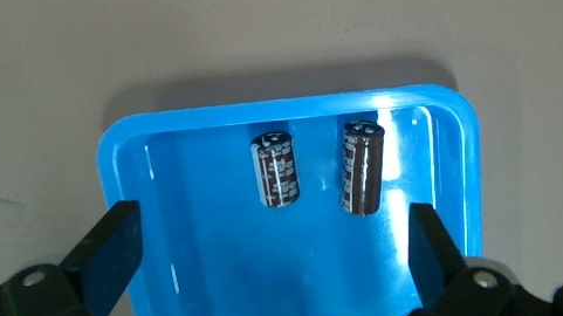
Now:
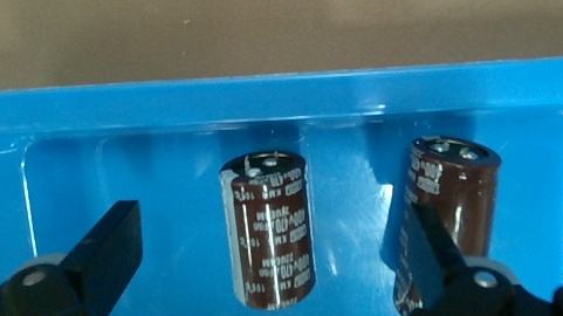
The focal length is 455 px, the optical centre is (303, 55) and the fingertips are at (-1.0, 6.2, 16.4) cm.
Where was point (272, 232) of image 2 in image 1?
[277, 171]
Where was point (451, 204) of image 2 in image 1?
[361, 154]
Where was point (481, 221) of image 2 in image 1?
[376, 162]
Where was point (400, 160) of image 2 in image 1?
[341, 134]
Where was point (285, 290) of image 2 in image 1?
[284, 198]
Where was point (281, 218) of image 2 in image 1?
[281, 165]
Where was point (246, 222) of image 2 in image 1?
[264, 168]
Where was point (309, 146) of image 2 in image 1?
[294, 128]
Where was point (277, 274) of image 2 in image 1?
[281, 190]
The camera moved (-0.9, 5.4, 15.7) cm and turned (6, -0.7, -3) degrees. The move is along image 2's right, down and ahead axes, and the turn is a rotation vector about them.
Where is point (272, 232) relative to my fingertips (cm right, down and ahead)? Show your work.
Match in image 1: (277, 171)
Lens distortion: small, but there's too little parallax to triangulate reliably
Depth by eye ≈ 14.6 cm
Right of the camera = (x − centre x) × depth / focal length = (272 − 303) × 14.6 / 455 = -1.0 cm
Down from the camera = (y − centre y) × depth / focal length = (232 − 55) × 14.6 / 455 = 5.7 cm
Offset = (right, down, depth) − fingertips = (-1.0, 5.7, 14.6) − (-1.0, 6.2, 16.4) = (0.0, -0.5, -1.8) cm
Would the fingertips close on that exact spot? yes
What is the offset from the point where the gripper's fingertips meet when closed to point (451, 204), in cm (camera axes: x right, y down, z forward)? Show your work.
Match in image 1: (361, 154)
Lens distortion: small
With the camera's turn undone = (361, 154) rotated by (-6, 0.7, 3) degrees = (362, 209)
Parallax in x = 362 − 451 = -89 px
Pixels from centre = 362 − 303 = 59 px
Depth = (focal length × move right − pixels from centre × move ahead) / parallax = (455 × (-0.9) − 59 × 15.7) / (-89) = (-409.5 − 926.3) / (-89) = -1335.8 / (-89) = 15.0 cm
Right of the camera = (x − centre x) × depth / focal length = (451 − 303) × 15.0 / 455 = 4.9 cm
Down from the camera = (y − centre y) × depth / focal length = (204 − 55) × 15.0 / 455 = 4.9 cm
Offset = (right, down, depth) − fingertips = (4.9, 4.9, 15.0) − (-1.0, 6.2, 16.4) = (5.9, -1.3, -1.4) cm
Would the fingertips close on that exact spot? no
